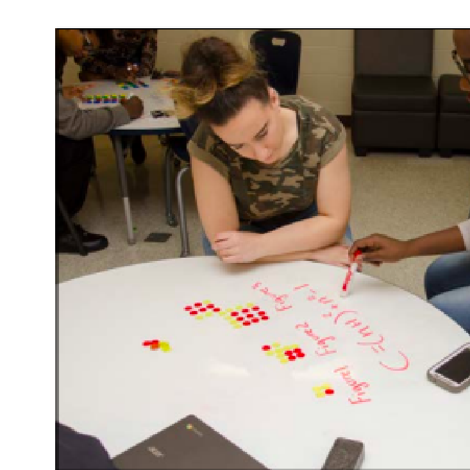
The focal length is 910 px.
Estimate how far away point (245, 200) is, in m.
2.555
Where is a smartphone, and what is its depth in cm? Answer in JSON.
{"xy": [461, 367], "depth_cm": 190.4}
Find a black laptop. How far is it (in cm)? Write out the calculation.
Location: (187, 450)
Edge pixels: (113, 458), (267, 468)
Apparent span = √((267 − 113)² + (468 − 458)²) = 154 px
True span ≈ 28.6 cm
Distance from the camera = focal length × true span ÷ apparent span = 910 × 28.6 ÷ 154 = 169.0 cm
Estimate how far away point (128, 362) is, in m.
1.926
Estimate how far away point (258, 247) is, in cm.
227.4
